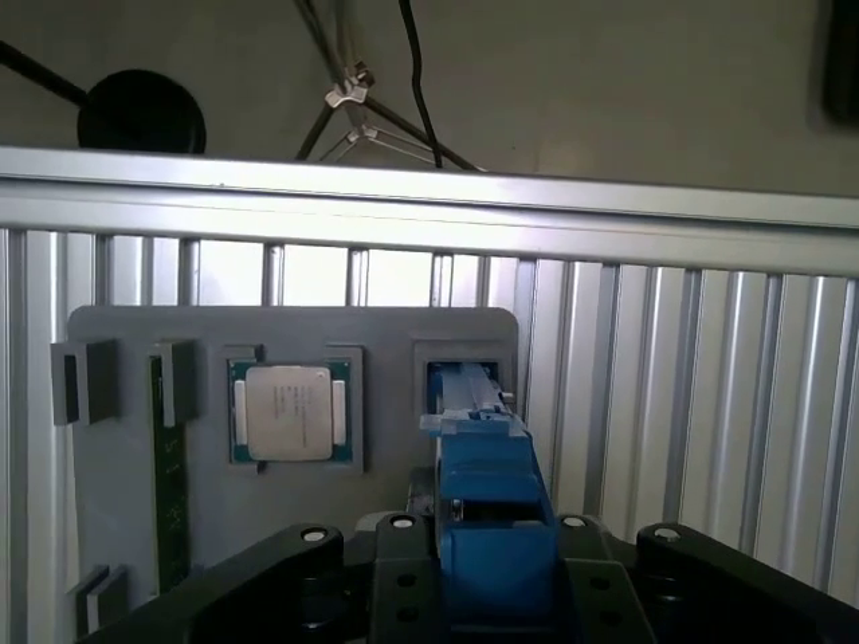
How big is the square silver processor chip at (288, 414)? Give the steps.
Physical size ≈ 4.3 cm
Edges: (288, 365), (288, 460)
Size in the image = 460 − 365 = 95 px
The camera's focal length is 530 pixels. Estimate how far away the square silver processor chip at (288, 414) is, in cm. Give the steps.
Depth = focal length × physical size / size in the image = 530 × 4.3 / 95 = 24.0 cm
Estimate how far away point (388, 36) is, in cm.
102.2
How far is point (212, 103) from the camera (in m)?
1.030
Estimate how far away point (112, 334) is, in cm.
23.5
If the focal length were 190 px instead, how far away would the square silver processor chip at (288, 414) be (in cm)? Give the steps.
Depth = focal length × physical size / size in the image = 190 × 4.3 / 95 = 8.6 cm
